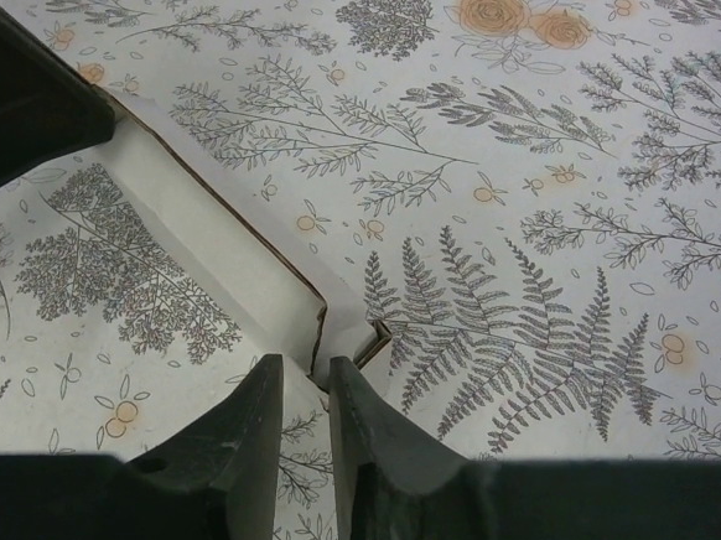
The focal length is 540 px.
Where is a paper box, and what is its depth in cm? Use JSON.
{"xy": [243, 254], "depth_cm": 16.2}
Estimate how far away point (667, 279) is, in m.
0.242
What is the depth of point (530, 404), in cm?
22.4
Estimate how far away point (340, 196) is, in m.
0.268
